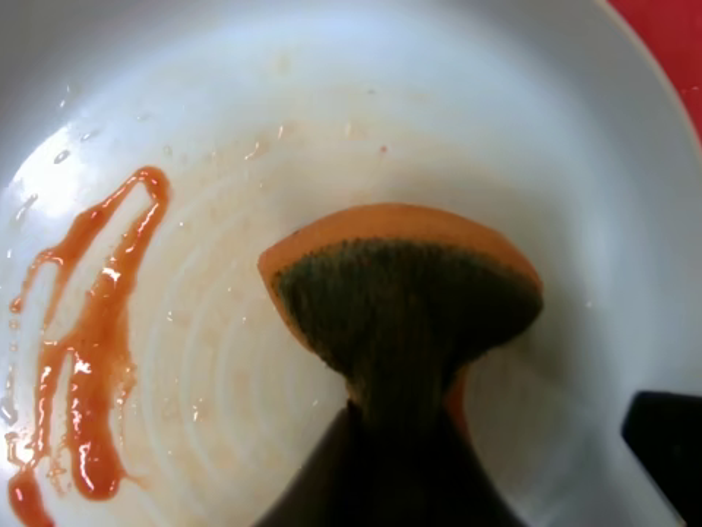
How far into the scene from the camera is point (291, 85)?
102mm

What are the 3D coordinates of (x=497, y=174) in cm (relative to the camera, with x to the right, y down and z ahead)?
(3.7, -2.2, 11.5)

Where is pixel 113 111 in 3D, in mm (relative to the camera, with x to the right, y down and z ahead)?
(-46, -29, 96)

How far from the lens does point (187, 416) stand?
0.11 meters

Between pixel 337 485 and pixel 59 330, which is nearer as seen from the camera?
pixel 337 485

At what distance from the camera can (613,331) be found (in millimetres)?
127

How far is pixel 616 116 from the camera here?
120 millimetres

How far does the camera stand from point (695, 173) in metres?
0.13

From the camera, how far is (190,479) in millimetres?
108

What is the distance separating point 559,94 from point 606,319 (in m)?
0.06

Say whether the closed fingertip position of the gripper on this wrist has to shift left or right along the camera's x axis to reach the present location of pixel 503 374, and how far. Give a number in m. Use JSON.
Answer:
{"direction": "right", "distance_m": 0.031}

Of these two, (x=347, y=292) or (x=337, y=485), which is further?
(x=347, y=292)

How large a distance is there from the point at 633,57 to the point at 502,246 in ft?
0.21

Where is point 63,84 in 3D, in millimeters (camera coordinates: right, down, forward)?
(-54, -34, 94)

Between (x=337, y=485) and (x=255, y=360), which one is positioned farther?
(x=255, y=360)

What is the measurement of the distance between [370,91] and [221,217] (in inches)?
1.68

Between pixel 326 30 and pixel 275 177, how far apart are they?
3.3cm

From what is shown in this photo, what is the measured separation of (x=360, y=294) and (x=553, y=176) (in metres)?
0.07

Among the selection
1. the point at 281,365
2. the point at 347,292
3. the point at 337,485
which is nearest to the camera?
the point at 337,485

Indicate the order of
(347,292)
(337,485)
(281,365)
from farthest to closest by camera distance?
(281,365), (347,292), (337,485)

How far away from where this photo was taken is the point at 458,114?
11.1 cm

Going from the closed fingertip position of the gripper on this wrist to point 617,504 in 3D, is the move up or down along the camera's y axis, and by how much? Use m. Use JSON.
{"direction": "down", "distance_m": 0.036}

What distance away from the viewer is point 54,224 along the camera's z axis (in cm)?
9.7

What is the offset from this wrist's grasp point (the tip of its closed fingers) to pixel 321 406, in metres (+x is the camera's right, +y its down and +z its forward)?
(-0.015, -0.001, 0.017)

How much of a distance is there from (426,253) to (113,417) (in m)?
0.07

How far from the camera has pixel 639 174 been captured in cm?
12.4

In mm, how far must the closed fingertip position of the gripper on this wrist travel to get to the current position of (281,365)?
30
